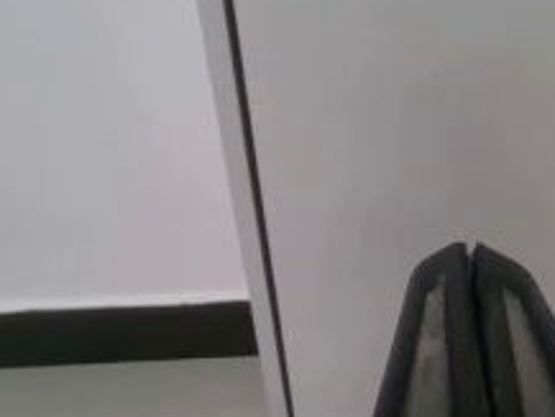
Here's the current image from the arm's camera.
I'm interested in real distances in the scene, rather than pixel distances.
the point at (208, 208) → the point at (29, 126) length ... 13.6 cm
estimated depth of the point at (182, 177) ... 63.8 cm
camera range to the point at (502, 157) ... 31.8 cm
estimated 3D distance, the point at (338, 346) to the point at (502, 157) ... 12.4 cm
